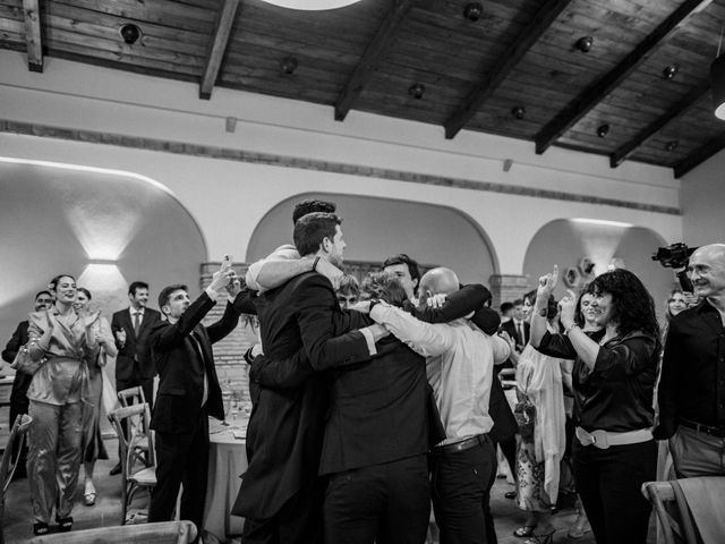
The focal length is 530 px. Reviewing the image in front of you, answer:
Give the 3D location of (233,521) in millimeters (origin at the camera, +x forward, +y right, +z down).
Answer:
(3131, -758, 1472)

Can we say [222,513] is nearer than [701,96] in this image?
Yes

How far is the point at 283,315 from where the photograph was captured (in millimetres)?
1740

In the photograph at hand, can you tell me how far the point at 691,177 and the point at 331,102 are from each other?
22.8ft

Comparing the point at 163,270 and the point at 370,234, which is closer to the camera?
the point at 163,270

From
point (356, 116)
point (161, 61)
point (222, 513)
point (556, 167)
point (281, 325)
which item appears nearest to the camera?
point (281, 325)

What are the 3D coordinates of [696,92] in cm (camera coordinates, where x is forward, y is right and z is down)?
(768, 482, -260)

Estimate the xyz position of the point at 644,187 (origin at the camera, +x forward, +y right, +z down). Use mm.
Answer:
(9539, 5055, -1515)

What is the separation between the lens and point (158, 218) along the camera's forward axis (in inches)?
251

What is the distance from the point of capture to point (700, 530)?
1.48 meters

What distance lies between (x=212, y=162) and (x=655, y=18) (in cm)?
559

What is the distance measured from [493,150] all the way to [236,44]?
4.12 meters

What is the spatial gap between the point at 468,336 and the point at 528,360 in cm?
153

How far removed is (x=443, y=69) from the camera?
22.0 feet

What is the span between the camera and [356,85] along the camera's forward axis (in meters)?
6.47

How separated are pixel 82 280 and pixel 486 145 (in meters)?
5.83

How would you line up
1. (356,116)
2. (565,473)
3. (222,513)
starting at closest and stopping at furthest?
(222,513)
(565,473)
(356,116)

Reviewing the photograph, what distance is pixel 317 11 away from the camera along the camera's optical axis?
5586 mm

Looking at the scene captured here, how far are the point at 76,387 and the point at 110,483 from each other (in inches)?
60.2

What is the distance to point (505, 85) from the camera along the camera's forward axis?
7125mm

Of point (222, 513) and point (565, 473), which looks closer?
point (222, 513)

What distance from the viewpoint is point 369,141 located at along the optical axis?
7328mm

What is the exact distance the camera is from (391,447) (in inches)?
64.1
